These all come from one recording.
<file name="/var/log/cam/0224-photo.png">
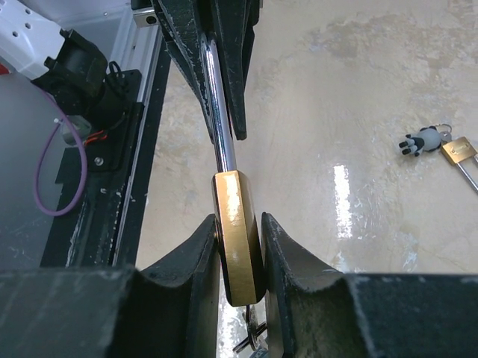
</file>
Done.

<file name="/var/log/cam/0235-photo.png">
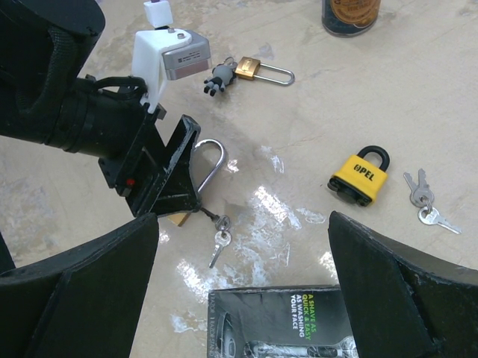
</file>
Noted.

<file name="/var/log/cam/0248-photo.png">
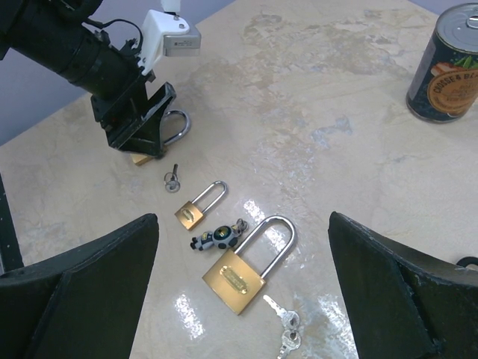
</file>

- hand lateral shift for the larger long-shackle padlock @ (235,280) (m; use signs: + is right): -0.009
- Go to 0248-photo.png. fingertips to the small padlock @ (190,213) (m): 0.222
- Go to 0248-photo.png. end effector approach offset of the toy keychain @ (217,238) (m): 0.083
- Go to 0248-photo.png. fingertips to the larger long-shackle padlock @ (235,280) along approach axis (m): 0.039
